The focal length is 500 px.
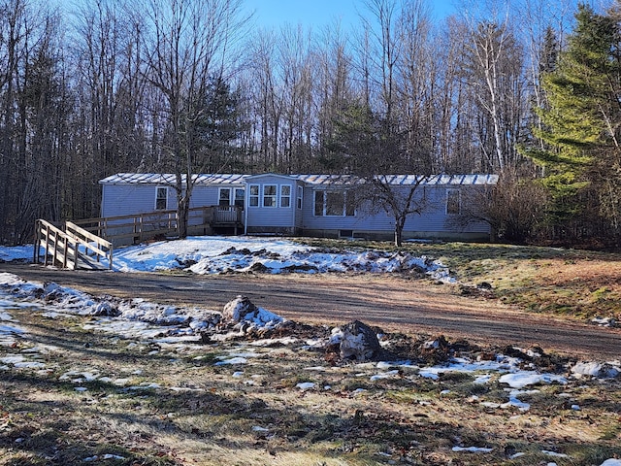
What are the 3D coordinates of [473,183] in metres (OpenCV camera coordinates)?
(7.49, -2.25, 22.72)

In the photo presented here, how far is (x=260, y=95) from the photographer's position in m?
39.4

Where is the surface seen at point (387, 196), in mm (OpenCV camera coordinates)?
(2981, -1406, 19156)

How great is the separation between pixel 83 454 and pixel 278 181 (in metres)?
21.9

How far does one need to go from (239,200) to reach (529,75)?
20.3 metres

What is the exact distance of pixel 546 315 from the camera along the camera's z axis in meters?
9.45

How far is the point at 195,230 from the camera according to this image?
82.0 ft

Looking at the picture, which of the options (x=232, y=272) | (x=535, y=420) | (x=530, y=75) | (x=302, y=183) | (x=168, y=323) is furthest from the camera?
(x=530, y=75)

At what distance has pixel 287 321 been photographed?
732 cm

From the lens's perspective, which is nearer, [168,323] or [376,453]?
[376,453]

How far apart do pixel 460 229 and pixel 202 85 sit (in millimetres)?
13740

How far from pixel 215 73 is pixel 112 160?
13.0 meters

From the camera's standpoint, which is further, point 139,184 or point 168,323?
point 139,184

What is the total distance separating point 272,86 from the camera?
3916 centimetres

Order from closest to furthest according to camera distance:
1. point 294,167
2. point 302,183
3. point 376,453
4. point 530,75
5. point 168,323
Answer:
point 376,453, point 168,323, point 302,183, point 530,75, point 294,167

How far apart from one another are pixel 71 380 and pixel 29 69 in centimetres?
2985

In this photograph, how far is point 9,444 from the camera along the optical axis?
331 cm

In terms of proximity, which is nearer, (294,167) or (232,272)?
(232,272)

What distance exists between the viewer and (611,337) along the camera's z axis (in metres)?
7.21

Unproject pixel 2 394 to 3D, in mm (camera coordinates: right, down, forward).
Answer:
(-2714, 1423, 4367)

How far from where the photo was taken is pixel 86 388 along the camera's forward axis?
4574 mm

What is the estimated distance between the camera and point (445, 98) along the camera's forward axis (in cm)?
3481

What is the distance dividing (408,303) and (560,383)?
544 centimetres
